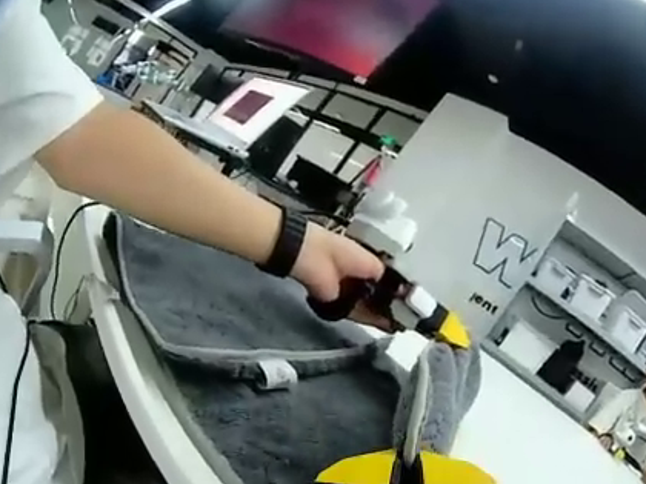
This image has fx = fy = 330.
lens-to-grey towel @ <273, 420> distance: 0.6 ft.
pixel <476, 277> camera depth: 8.6 ft.
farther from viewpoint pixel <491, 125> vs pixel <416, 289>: Pixel <491, 125>.
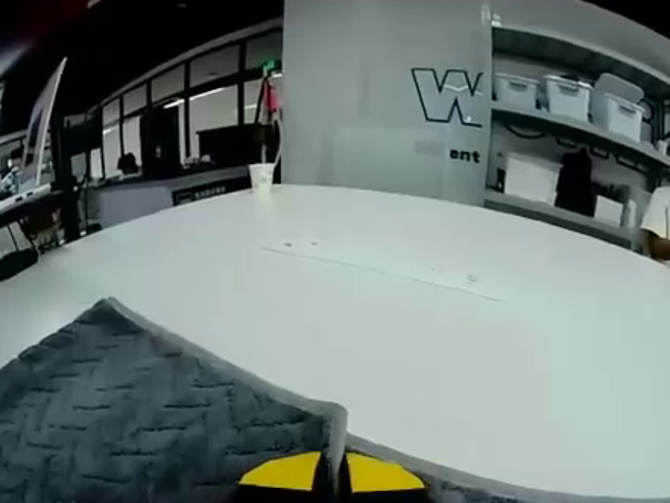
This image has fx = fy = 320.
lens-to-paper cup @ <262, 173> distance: 2.8 ft.
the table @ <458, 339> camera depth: 0.7 ft.
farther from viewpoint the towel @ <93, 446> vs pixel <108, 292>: Pixel <108, 292>.
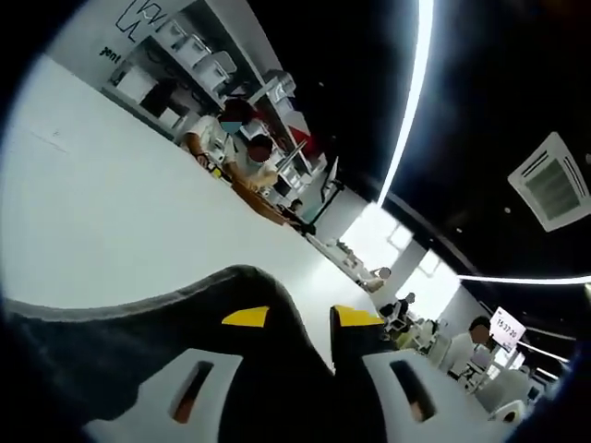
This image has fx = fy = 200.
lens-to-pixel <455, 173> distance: 7.3 ft.
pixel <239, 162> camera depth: 5.2 ft.
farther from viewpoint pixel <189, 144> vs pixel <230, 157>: Pixel <230, 157>.
